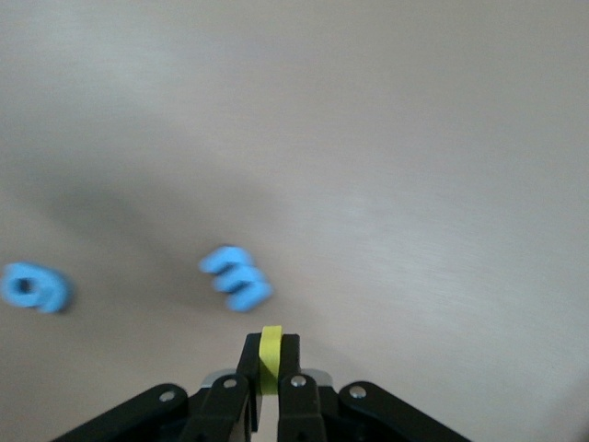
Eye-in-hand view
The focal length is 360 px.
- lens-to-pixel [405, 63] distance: 22.0 centimetres
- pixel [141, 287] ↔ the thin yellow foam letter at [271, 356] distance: 11.2 centimetres
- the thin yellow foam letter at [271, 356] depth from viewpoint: 13.9 centimetres
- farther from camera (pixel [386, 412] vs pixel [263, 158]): pixel [263, 158]
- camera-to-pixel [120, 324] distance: 21.2 centimetres
